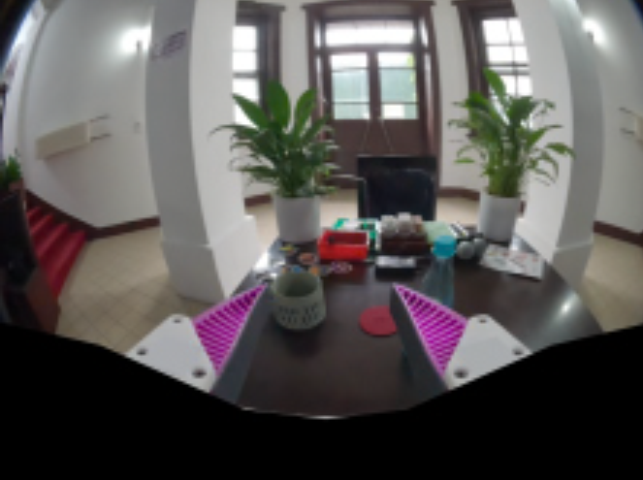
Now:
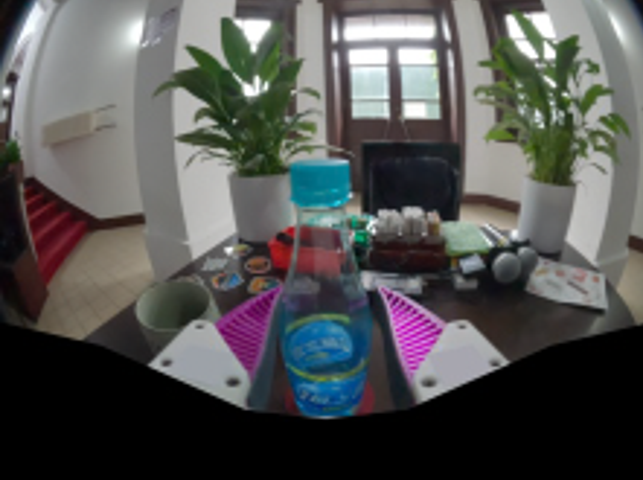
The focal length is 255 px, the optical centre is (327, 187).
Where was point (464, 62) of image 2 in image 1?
[440, 66]
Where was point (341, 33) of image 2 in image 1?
[324, 39]
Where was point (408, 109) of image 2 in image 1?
[387, 110]
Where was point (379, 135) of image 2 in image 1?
[360, 137]
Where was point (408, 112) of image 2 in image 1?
[387, 112]
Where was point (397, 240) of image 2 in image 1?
[396, 236]
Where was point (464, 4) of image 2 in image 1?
[442, 10]
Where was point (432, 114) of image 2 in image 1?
[409, 115]
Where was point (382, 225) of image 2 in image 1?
[385, 226]
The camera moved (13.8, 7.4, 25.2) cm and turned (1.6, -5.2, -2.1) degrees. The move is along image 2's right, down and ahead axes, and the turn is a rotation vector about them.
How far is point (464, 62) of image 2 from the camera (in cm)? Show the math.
In image 1: (440, 66)
Lens distortion: too large to triangulate
Depth by eye ~ 261.6 cm
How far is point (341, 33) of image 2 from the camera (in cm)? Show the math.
In image 1: (324, 39)
Lens distortion: too large to triangulate
Depth by eye ~ 328.4 cm
